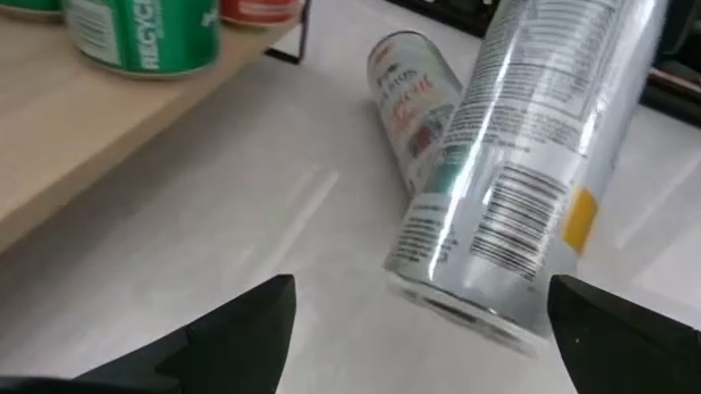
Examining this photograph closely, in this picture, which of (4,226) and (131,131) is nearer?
(4,226)

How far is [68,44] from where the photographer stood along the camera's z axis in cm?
22.0

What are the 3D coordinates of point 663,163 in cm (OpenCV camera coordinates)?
(30.3, -3.3, 39.3)

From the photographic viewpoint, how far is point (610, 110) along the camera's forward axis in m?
0.117

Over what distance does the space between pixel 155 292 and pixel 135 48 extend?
0.105m

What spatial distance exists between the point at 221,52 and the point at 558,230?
0.208 metres

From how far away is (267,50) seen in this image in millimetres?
356

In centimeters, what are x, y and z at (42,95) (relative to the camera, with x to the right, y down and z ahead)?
(-12.7, -4.2, 18.8)

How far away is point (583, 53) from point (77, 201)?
222 millimetres

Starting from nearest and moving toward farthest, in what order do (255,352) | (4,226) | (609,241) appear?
(255,352) → (4,226) → (609,241)

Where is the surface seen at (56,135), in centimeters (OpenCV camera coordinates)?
(-11.3, -2.3, 17.3)

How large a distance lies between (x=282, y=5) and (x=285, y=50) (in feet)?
0.302

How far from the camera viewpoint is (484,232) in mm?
110

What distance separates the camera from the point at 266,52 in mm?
356

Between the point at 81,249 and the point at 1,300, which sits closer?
the point at 1,300

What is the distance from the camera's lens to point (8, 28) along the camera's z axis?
0.220 m

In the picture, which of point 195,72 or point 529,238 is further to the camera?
point 195,72

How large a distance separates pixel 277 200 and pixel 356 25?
0.273 meters

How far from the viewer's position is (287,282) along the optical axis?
102 mm

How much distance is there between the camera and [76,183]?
163mm

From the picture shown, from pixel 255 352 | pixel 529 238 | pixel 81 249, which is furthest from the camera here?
pixel 81 249

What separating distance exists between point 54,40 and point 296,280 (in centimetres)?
16.6

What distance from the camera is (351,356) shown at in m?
0.182
